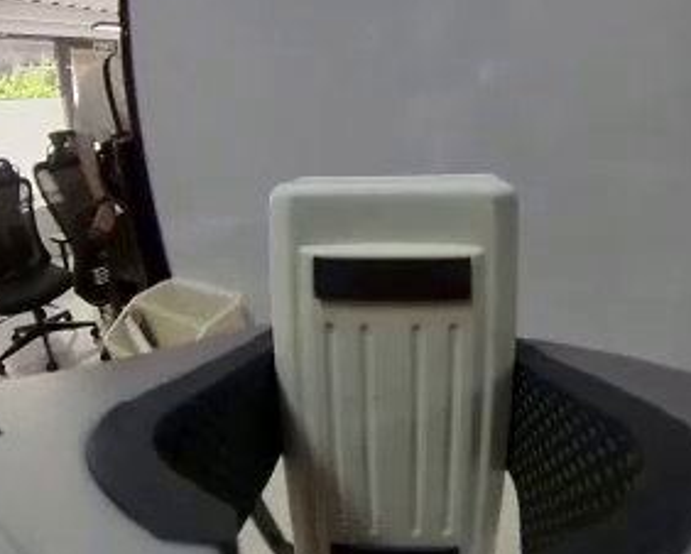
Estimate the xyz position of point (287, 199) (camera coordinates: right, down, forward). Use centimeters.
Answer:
(-1.3, -1.7, 8.3)

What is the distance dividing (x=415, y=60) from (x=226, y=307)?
31.5 centimetres

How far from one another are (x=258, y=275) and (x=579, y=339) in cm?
28.9

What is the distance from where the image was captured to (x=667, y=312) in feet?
0.73

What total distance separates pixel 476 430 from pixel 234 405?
0.05 metres

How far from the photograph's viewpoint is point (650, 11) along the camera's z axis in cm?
13.1

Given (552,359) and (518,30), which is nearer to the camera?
(552,359)

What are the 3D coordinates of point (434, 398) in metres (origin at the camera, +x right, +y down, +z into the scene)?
(0.019, 0.028, 0.085)

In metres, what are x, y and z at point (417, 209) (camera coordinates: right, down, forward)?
(0.015, -0.014, 0.077)

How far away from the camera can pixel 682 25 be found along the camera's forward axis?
0.13m

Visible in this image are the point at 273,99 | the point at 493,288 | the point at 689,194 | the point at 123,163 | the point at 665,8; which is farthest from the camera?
the point at 123,163

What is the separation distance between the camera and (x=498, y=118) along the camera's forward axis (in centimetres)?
20.7

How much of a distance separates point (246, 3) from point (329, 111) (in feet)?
0.40

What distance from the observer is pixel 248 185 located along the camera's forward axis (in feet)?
1.07

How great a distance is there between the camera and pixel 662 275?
21.2cm

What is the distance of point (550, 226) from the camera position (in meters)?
0.23

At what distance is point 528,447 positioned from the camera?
82mm

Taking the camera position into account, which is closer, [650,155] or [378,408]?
[378,408]

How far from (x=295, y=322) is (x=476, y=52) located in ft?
0.66

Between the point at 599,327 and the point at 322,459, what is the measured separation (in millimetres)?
248

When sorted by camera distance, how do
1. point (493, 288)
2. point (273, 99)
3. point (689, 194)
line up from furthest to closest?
point (273, 99)
point (689, 194)
point (493, 288)

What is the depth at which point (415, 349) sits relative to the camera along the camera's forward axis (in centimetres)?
8.2

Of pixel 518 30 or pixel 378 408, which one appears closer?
pixel 378 408
